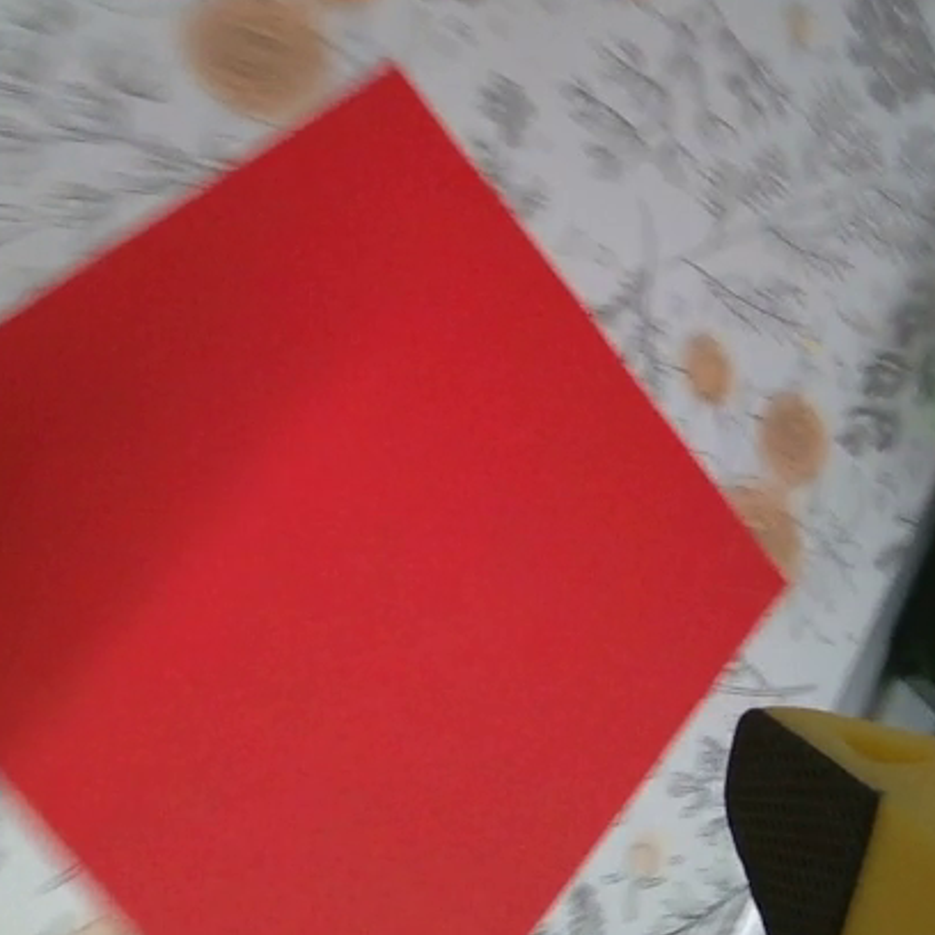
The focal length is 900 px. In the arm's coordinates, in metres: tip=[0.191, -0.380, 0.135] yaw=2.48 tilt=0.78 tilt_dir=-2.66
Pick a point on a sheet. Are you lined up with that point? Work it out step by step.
Sheet: at (287, 537)
Spot straight below the gripper: (160, 700)
Error right in the picture: about 0.030 m
Error up in the picture: about 0.037 m
Picture right, in the arm's axes = (cos(yaw), sin(yaw)) = (cos(2.48), sin(2.48)) = (-0.789, 0.614)
Picture up, in the arm's axes = (-sin(yaw), cos(yaw)) = (-0.614, -0.789)
Move = error right * picture right + error up * picture up = 0.030 * (-0.789, 0.614) + 0.037 * (-0.614, -0.789) = (-0.046, -0.011) m
New position = tip + move = (0.191, -0.380) + (-0.046, -0.011) = (0.145, -0.391) m
Distance to move = sqrt((-0.046)^2 + (-0.011)^2) = 0.047 m
Lined up (within 0.02 m)? 0.047 >= 0.02, so no
